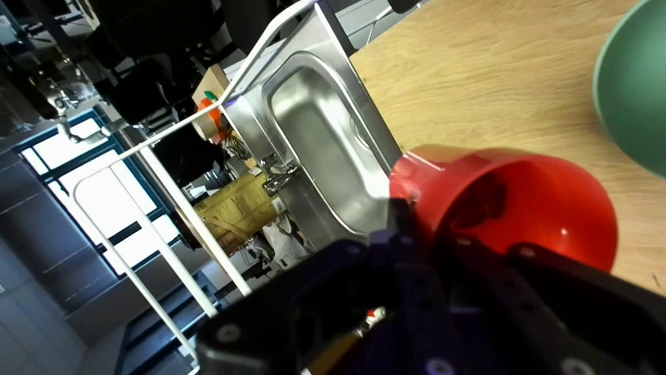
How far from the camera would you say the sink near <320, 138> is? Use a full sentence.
The camera is separated from the sink near <320, 138> by 793 millimeters.
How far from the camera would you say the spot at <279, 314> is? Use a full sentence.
The camera is separated from the spot at <279, 314> by 91 millimeters.
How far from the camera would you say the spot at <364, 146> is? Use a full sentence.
The camera is separated from the spot at <364, 146> by 692 millimeters.
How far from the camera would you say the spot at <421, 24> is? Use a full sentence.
The camera is separated from the spot at <421, 24> by 435 millimeters.
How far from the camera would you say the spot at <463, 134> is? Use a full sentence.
The camera is separated from the spot at <463, 134> by 489 millimeters.
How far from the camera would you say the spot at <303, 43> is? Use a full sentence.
The camera is separated from the spot at <303, 43> by 632 millimeters.
